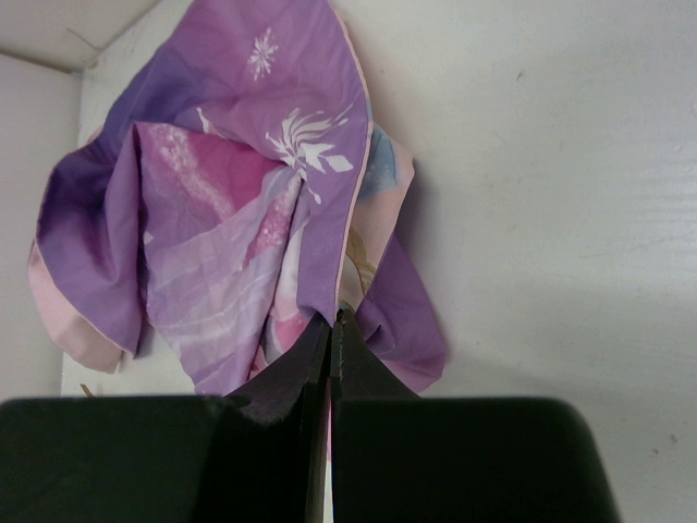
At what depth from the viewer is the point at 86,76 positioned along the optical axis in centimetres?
60.4

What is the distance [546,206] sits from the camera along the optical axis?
15.3cm

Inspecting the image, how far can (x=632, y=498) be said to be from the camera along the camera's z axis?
5.11 inches

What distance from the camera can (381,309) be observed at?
176mm

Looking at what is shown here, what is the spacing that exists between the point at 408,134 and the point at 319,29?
92 millimetres

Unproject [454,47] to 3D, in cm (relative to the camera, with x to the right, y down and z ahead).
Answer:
(4.4, -9.3, 18.2)

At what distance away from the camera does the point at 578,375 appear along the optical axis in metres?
0.142

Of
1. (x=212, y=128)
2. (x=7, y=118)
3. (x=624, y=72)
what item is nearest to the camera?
(x=624, y=72)

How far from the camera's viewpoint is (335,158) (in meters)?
0.186

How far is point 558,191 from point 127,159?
1.095 feet

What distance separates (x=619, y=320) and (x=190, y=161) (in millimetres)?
284

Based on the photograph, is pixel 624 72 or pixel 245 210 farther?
pixel 245 210

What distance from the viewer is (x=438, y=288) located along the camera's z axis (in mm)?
182

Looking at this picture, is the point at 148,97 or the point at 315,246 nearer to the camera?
the point at 315,246

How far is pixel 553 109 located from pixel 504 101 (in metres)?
0.020

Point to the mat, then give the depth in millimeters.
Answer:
(219, 218), 292 millimeters

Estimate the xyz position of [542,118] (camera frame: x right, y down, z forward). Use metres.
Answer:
(0.070, -0.053, 0.155)

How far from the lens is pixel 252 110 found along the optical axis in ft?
0.849
